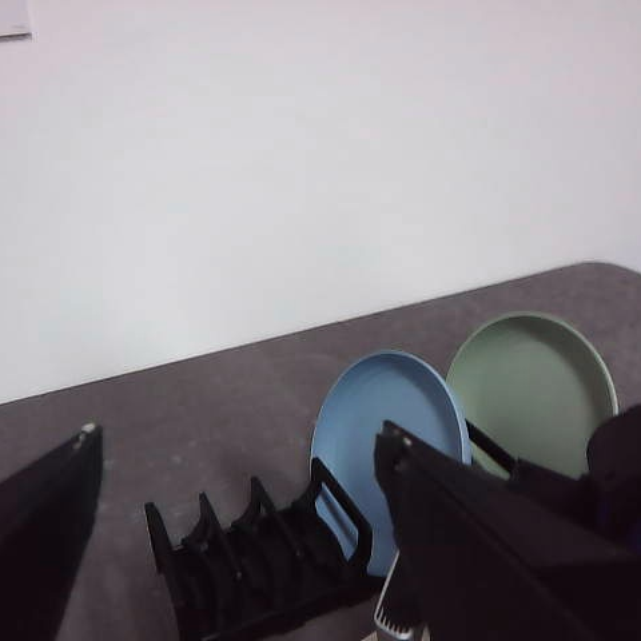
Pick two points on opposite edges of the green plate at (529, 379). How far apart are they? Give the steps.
Actual size ≈ 13.9 cm
Edges: (502, 446), (567, 323)
Size in pixels = √((567 - 502)² + (446 - 323)²) = 139 px
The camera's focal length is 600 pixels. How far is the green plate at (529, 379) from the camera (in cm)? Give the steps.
Depth = focal length · actual size / size in pixels = 600 · 13.9 / 139 = 60.0 cm
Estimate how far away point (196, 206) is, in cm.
85.7
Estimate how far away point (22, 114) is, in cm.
74.4
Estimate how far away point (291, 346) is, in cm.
95.2
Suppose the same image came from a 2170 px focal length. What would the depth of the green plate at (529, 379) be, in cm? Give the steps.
Depth = focal length · actual size / size in pixels = 2170 · 13.9 / 139 = 217.0 cm
